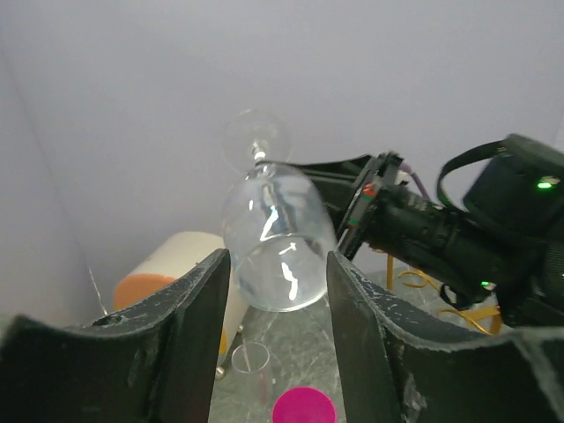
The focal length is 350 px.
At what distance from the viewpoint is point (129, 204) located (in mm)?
738

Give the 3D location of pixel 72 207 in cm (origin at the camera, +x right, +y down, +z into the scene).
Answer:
(-43.4, -1.3, 71.3)

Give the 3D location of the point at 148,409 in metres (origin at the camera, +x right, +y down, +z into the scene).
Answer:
(-0.026, 0.039, 0.068)

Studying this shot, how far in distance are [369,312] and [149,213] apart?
744mm

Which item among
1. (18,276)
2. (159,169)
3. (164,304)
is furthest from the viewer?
(159,169)

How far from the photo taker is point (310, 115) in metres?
0.741

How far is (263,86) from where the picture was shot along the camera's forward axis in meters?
0.693

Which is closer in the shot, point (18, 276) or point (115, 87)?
point (18, 276)

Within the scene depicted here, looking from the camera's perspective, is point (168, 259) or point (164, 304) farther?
point (168, 259)

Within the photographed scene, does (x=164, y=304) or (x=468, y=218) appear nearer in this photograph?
(x=164, y=304)

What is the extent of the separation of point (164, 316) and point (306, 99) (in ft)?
2.304

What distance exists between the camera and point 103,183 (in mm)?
707

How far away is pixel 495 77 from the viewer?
0.793m

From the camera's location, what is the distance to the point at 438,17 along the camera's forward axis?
2.291 feet

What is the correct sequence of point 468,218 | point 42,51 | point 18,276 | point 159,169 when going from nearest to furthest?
point 468,218 < point 18,276 < point 42,51 < point 159,169

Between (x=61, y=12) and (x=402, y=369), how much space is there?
732mm

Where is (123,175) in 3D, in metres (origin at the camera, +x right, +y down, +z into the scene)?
(-0.324, -0.079, 0.709)

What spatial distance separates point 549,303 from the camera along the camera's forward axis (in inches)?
9.45

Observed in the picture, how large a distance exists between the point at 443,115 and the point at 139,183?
27.85 inches

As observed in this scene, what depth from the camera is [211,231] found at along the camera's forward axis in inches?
32.04

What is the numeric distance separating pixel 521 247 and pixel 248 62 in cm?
57.6

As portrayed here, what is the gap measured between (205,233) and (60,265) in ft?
0.907

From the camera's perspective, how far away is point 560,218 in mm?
232
